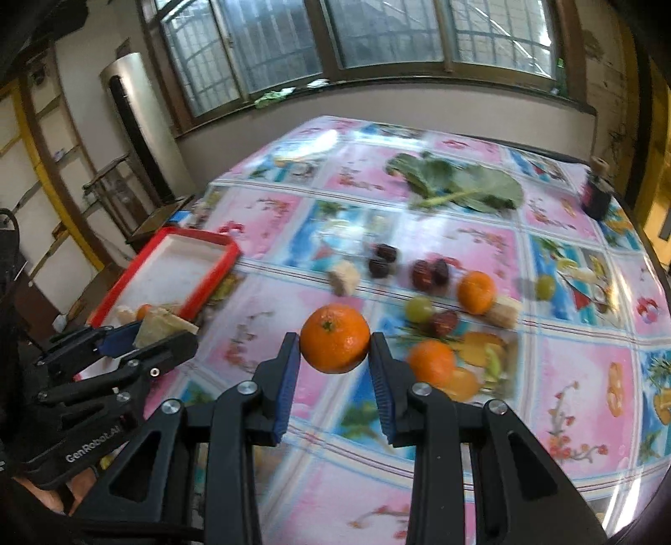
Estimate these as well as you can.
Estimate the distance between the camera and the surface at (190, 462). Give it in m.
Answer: 0.055
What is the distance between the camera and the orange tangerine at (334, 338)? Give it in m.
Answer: 0.109
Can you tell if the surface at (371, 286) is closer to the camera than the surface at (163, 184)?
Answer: yep
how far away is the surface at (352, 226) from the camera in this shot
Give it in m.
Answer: 0.322
